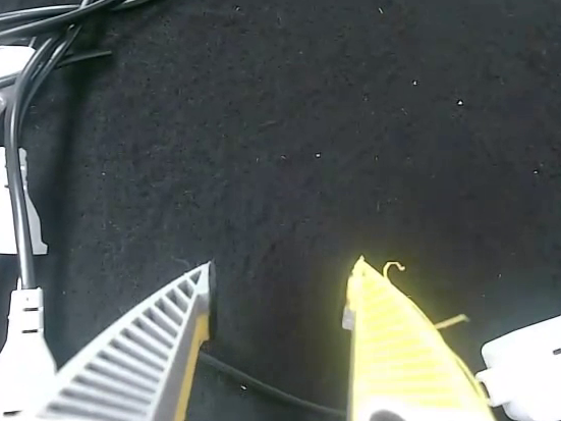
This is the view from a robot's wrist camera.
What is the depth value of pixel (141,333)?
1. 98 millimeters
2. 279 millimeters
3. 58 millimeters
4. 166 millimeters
1
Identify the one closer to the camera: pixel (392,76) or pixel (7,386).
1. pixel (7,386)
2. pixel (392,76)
1
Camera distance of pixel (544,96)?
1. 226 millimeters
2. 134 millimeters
1
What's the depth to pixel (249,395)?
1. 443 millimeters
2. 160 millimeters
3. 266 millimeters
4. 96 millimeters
2
